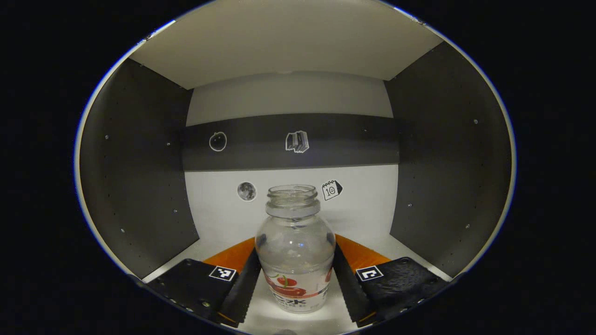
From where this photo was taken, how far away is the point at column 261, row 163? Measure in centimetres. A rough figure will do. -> Approximately 26 cm.
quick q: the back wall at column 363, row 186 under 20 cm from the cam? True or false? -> false
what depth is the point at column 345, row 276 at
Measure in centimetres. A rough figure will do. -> The camera is 8 cm from the point at column 345, row 276.
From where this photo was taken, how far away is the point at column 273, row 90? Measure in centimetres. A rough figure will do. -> It's about 25 cm away.
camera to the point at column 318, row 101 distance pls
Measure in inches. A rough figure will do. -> It's 10 in away.
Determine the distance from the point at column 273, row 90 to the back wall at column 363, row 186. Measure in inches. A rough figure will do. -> 11 in
